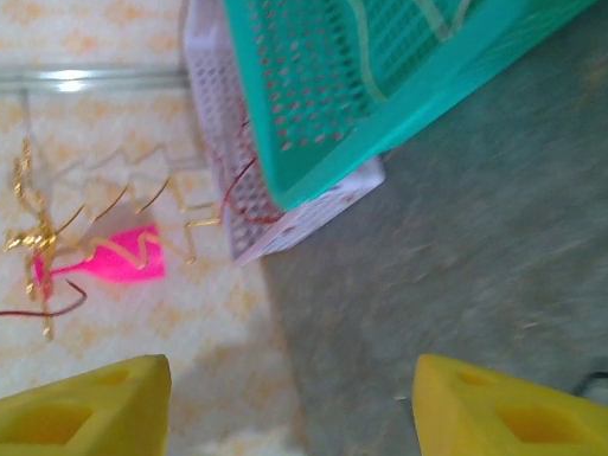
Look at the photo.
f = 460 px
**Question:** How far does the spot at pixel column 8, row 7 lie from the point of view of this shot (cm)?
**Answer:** Estimated at 56.5 cm.

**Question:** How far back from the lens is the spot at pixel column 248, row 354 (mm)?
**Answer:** The depth is 754 mm.

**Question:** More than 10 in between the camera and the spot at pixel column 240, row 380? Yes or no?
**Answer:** yes

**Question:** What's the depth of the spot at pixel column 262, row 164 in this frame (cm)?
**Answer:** The depth is 35.3 cm.

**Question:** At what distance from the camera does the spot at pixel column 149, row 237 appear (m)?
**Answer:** 0.630 m or so.

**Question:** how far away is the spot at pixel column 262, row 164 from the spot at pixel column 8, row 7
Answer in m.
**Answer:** About 0.469 m.

